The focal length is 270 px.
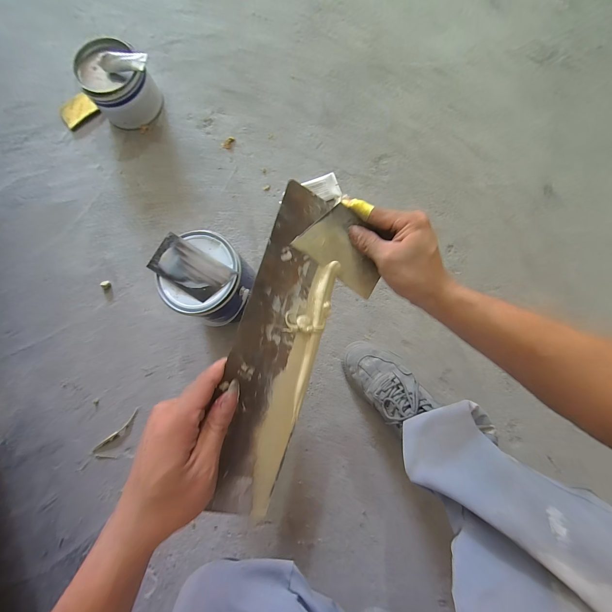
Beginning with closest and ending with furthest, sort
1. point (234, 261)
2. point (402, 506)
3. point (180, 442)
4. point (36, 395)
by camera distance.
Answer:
point (180, 442) → point (234, 261) → point (402, 506) → point (36, 395)

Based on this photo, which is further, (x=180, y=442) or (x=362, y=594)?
(x=362, y=594)

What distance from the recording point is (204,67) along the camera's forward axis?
0.722 meters

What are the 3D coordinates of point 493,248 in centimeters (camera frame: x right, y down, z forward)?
(40.8, -12.5, 59.4)

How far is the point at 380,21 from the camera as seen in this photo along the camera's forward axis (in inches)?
27.57

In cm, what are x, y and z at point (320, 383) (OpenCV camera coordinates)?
(3.1, 16.5, 57.9)

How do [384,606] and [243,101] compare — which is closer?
[384,606]

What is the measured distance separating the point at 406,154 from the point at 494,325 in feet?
1.740

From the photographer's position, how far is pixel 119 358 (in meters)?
0.608

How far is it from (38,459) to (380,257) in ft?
2.560

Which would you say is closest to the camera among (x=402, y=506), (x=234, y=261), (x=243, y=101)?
(x=234, y=261)

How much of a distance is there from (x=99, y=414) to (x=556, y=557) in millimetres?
730

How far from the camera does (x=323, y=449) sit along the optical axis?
561 millimetres

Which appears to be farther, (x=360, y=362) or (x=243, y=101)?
(x=243, y=101)

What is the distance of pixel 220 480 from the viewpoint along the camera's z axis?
0.242 meters

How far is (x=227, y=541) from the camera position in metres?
0.543

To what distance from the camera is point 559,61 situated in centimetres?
62.5

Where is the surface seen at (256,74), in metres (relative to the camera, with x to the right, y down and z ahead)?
(-0.127, -0.590, 0.697)

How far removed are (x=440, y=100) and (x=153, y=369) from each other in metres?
0.900

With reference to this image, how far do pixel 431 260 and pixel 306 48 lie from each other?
760mm

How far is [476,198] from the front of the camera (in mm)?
606

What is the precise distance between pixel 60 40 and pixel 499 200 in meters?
1.233

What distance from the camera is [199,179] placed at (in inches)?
26.13
